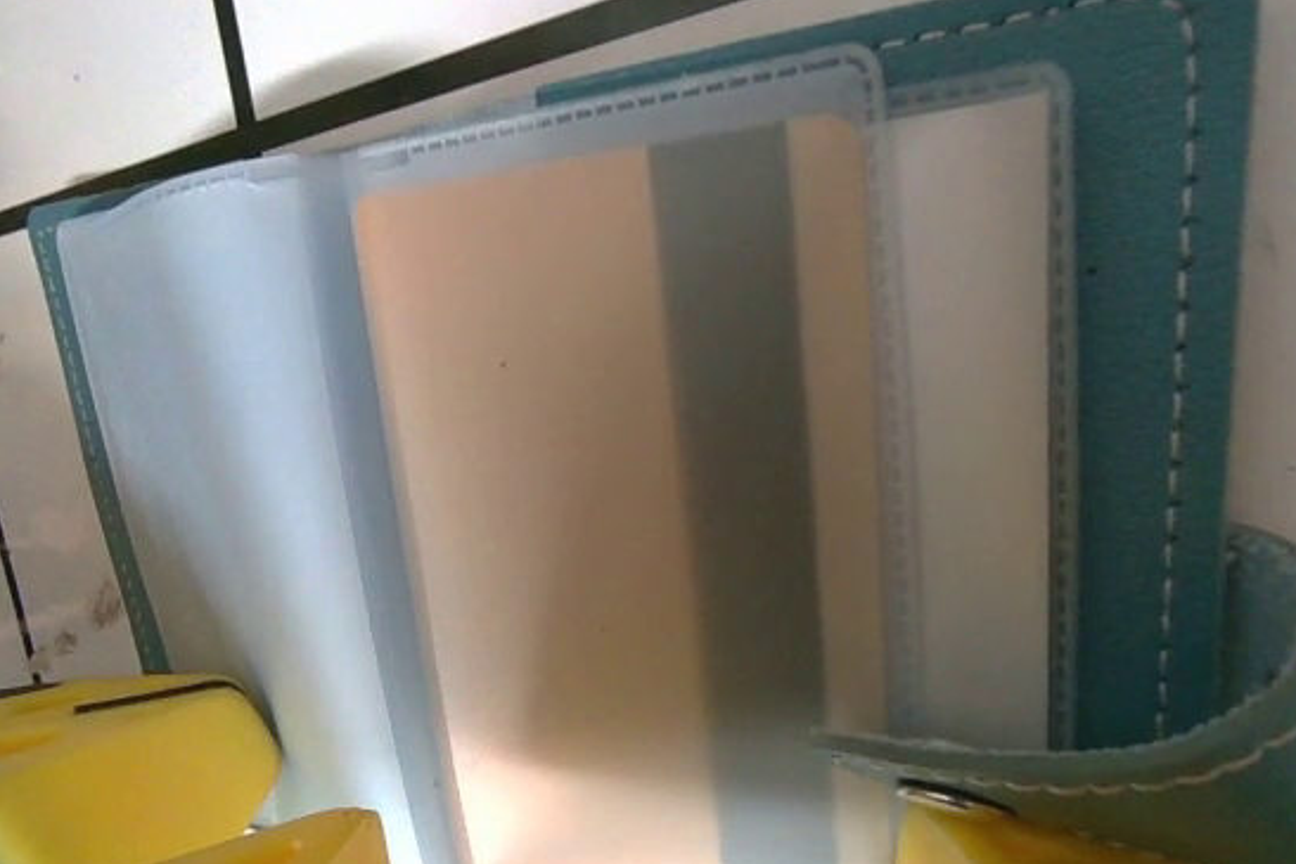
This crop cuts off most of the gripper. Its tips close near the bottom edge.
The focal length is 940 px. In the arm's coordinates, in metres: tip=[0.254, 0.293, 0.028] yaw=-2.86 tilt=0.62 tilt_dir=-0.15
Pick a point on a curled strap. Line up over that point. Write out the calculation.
Curled strap: pixel (1195, 734)
Spot straight below the gripper: (678, 822)
Offset right in the picture ≈ 0.045 m
Offset up in the picture ≈ 0.022 m
Picture right, in the arm's axes = (cos(yaw), sin(yaw)) = (cos(-2.86), sin(-2.86)) = (-0.961, -0.278)
Picture up, in the arm's axes = (-sin(yaw), cos(yaw)) = (0.278, -0.961)
Move = offset right × picture right + offset up × picture up = 0.045 × (-0.961, -0.278) + 0.022 × (0.278, -0.961) = (-0.037, -0.034) m
Goal = tip + move = (0.254, 0.293) + (-0.037, -0.034) = (0.217, 0.259) m
Length of the move = √((-0.037)² + (-0.034)²) = 0.050 m
Lined up before the move (within 0.02 m)? 0.050 ≥ 0.02, so no
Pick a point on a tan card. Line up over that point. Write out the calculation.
Tan card: pixel (576, 521)
Spot straight below the gripper: (678, 822)
Offset right in the picture ≈ -0.010 m
Offset up in the picture ≈ 0.032 m
Picture right, in the arm's axes = (cos(yaw), sin(yaw)) = (cos(-2.86), sin(-2.86)) = (-0.961, -0.278)
Picture up, in the arm's axes = (-sin(yaw), cos(yaw)) = (0.278, -0.961)
Move = offset right × picture right + offset up × picture up = -0.010 × (-0.961, -0.278) + 0.032 × (0.278, -0.961) = (0.019, -0.028) m
Goal = tip + move = (0.254, 0.293) + (0.019, -0.028) = (0.273, 0.265) m
Length of the move = √(0.019² + (-0.028)²) = 0.034 m
Lined up before the move (within 0.02 m)? 0.034 ≥ 0.02, so no
